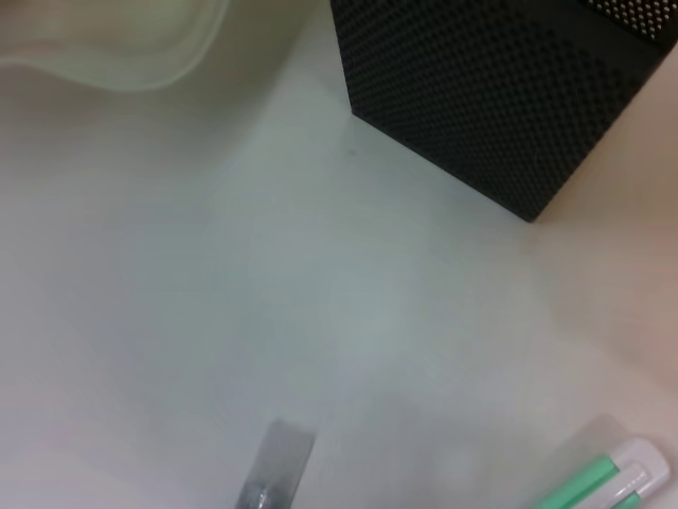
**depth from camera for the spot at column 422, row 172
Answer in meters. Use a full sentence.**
Relative to the camera, the spot at column 422, row 172 sits at a depth of 0.210 m.

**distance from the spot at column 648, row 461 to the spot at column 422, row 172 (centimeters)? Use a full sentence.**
Measured point to point, the spot at column 648, row 461 and the spot at column 422, row 172 are 10.9 cm apart.

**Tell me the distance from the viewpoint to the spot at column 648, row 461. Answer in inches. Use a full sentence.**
The z-distance from the camera to the spot at column 648, row 461 is 7.4 in.

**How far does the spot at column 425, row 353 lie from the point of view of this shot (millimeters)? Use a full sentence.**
The spot at column 425, row 353 appears at a camera distance of 199 mm.

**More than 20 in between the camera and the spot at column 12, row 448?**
Nope.

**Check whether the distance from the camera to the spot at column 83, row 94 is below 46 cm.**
Yep.

